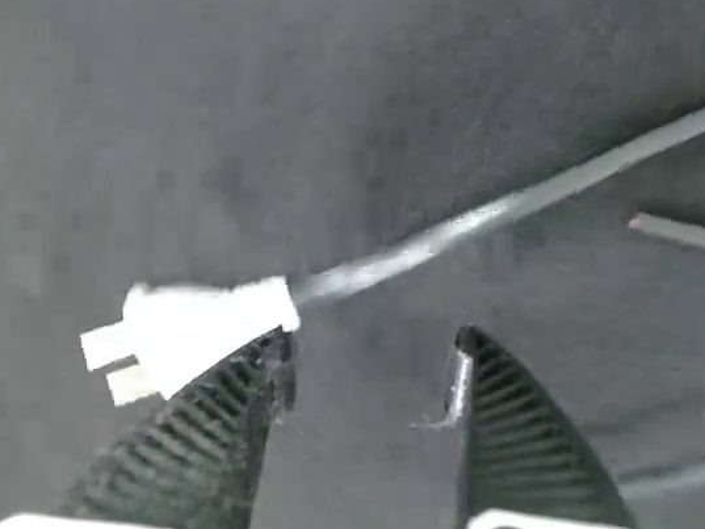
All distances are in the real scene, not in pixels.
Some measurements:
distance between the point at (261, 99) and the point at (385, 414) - 9.9 centimetres
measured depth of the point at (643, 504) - 18.7 centimetres
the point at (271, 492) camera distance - 19.7 centimetres
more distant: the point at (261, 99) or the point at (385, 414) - the point at (385, 414)
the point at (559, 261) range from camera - 14.9 centimetres
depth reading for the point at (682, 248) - 14.7 centimetres
